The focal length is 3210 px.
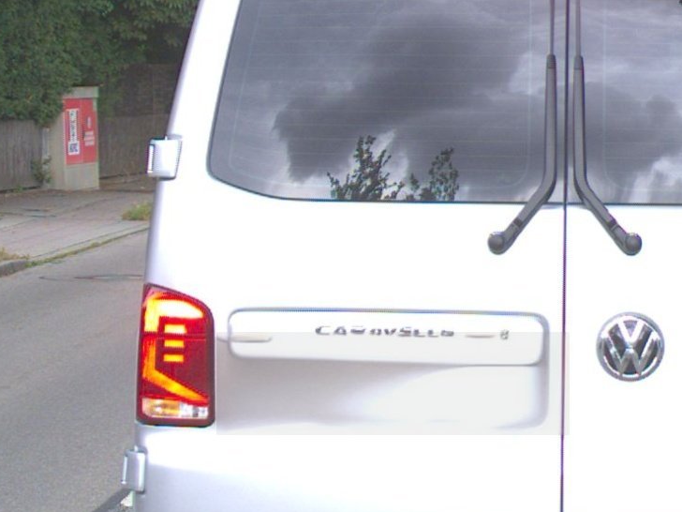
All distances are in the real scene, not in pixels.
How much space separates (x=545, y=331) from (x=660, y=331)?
0.23 metres

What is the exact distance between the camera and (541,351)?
638 cm

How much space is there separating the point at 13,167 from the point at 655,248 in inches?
1510

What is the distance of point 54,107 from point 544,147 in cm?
4034

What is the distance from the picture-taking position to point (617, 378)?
625 centimetres

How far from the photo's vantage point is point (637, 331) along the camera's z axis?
6382 mm

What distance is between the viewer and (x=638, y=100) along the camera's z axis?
6.34 meters

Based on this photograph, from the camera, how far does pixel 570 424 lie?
6.33 metres

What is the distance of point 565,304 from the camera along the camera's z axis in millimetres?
6381

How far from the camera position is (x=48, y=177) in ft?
153

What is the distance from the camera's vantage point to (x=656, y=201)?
250 inches

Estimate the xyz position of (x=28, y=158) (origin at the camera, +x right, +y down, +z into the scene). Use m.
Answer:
(-4.37, -1.37, 45.27)

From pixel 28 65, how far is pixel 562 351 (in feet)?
125

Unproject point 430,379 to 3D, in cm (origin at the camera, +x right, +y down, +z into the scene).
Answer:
(18, 24, 641)

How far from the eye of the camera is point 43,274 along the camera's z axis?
27.9 meters

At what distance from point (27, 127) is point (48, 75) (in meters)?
1.14

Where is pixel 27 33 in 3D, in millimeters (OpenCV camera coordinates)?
(-4281, -3024, 44263)
